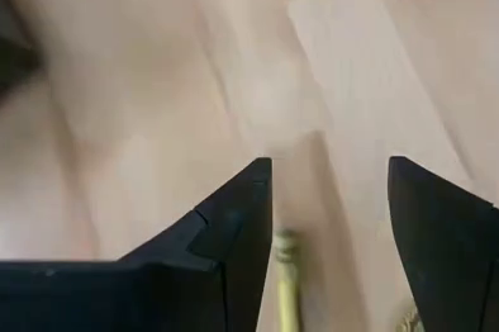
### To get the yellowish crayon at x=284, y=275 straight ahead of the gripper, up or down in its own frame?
Down.

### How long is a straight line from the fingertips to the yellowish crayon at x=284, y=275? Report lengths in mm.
Approx. 88 mm.

